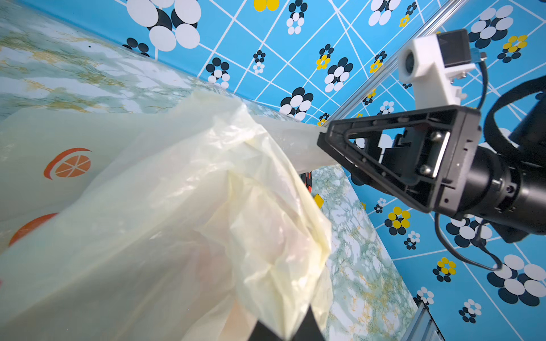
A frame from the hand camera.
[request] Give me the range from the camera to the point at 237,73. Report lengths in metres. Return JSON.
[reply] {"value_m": 0.592}
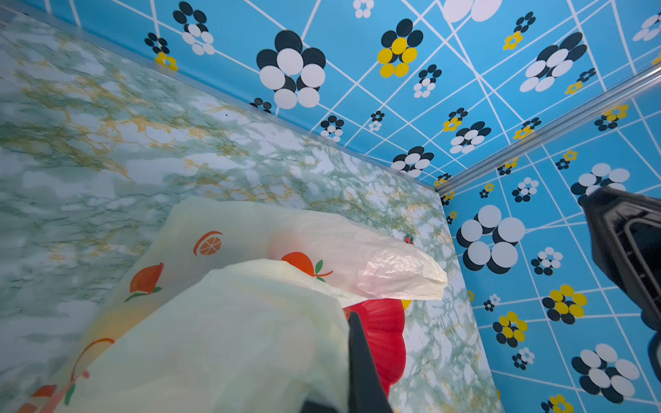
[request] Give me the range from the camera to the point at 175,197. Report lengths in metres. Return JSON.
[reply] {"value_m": 0.373}
